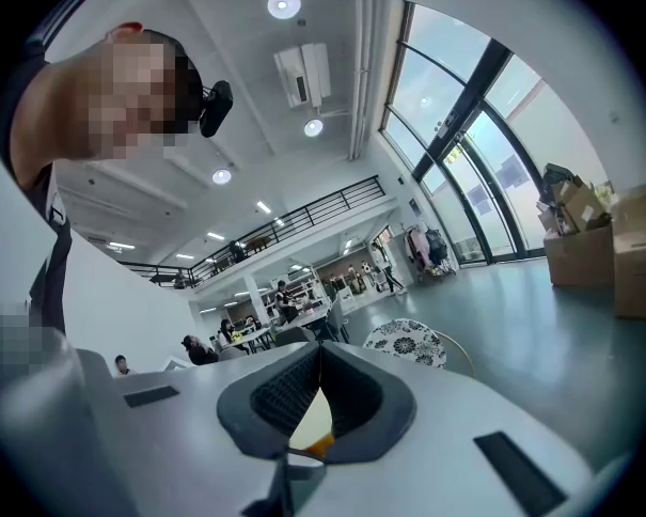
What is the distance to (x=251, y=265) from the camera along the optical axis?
4.908 metres

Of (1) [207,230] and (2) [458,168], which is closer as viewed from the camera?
(2) [458,168]

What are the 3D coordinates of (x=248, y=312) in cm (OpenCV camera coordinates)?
(-377.7, 272.3, 745.9)

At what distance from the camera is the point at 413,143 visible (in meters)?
3.161

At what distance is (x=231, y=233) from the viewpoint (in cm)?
722.4

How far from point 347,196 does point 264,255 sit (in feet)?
10.862

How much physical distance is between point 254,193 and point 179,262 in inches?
241.93

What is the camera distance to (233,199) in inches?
208.36

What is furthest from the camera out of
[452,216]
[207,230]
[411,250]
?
[207,230]

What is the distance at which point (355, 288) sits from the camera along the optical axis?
7.116 metres

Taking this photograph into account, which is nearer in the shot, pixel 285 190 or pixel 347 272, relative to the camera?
pixel 285 190

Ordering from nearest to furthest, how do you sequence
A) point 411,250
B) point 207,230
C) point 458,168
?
point 458,168 < point 411,250 < point 207,230

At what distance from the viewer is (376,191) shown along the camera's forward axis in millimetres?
5070

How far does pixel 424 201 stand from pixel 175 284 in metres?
8.491

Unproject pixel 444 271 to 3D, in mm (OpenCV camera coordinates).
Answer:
(2797, 293, 3207)

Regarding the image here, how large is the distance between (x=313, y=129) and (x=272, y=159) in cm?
222.1

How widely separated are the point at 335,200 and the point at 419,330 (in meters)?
4.982

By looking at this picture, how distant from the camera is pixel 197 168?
406.4 cm

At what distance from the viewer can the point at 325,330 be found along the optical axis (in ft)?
6.770

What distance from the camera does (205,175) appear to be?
176.36 inches

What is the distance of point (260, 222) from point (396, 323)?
773.1 centimetres

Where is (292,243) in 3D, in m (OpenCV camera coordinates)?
(-0.941, -0.474, 4.836)

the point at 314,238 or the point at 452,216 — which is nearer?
the point at 452,216
